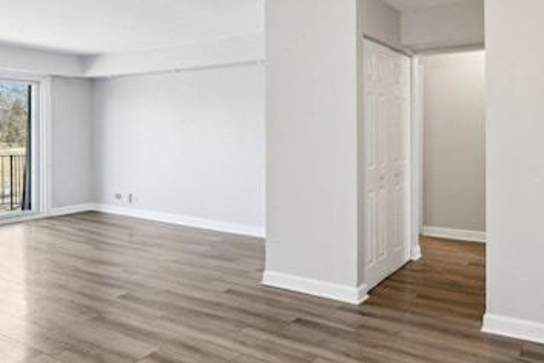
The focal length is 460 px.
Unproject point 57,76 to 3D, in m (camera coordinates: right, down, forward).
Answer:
(-3.23, -1.64, 7.25)

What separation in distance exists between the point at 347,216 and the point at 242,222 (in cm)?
274

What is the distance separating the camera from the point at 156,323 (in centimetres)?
338

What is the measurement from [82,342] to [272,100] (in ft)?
7.11

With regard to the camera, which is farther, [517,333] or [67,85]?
[67,85]

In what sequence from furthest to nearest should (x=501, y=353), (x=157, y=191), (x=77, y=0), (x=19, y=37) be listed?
(x=157, y=191), (x=19, y=37), (x=77, y=0), (x=501, y=353)

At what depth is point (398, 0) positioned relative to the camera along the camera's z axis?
3.72m

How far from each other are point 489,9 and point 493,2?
0.05m

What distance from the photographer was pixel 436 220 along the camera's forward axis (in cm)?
557

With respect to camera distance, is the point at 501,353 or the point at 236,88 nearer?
the point at 501,353

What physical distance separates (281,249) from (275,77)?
1.44 m

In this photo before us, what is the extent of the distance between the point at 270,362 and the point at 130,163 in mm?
5248

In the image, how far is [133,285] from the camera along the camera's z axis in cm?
419

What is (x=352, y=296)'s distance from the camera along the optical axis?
11.7 ft

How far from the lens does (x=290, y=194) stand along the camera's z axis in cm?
381

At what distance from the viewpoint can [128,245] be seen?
560 cm

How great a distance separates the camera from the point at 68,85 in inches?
294

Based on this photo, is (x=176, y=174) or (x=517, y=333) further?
(x=176, y=174)

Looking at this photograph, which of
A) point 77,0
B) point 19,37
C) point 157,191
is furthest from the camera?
point 157,191

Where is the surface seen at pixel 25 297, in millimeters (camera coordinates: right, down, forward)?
(-1934, 904, 3977)

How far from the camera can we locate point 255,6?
413cm

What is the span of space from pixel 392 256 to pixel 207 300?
169 cm

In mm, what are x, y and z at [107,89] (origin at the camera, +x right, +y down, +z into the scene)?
(-2598, -1491, 7544)
